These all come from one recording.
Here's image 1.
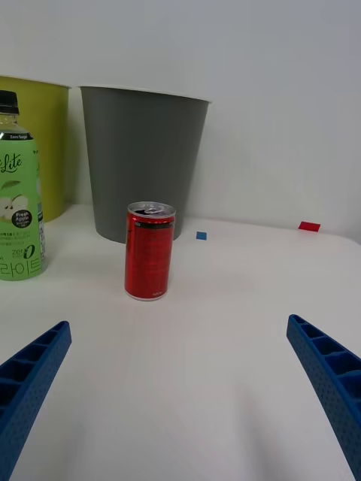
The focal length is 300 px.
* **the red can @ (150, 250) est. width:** 2.0 inches.
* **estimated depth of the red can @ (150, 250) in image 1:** 12.4 inches.
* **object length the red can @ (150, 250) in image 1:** 4.4 inches.
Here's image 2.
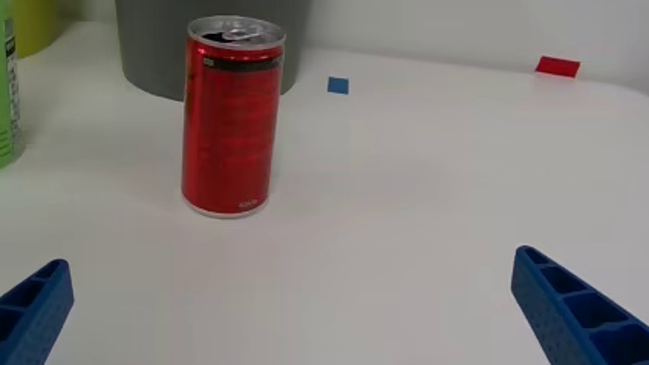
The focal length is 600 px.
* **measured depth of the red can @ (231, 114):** 12.3 inches.
